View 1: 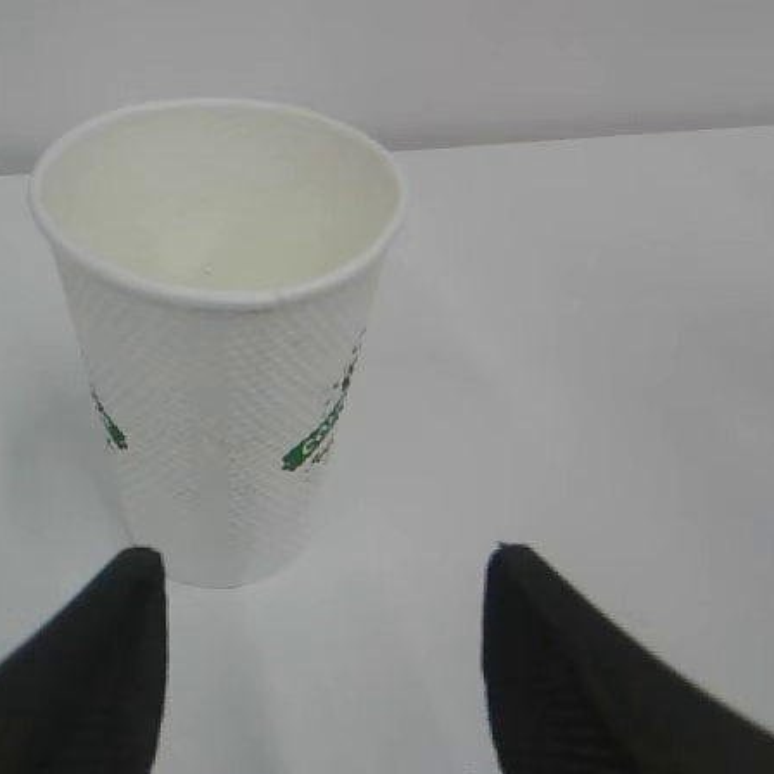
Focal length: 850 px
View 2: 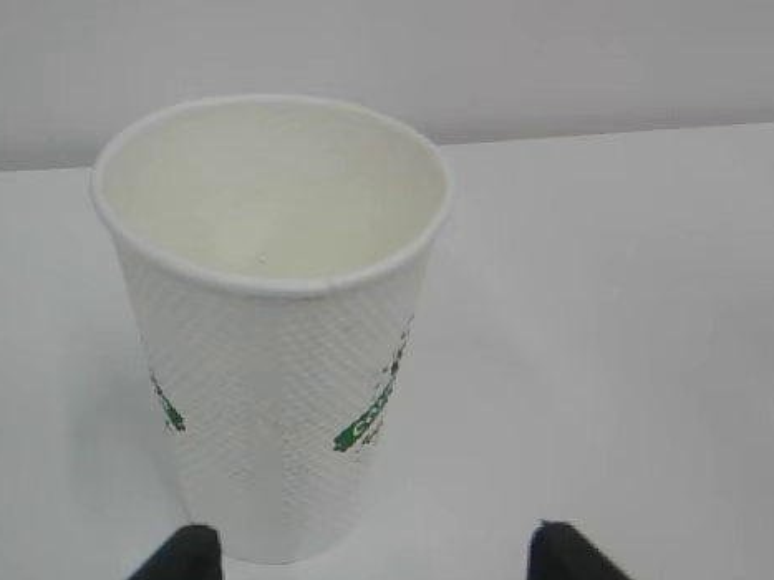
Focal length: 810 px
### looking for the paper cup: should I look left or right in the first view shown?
left

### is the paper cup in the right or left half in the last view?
left

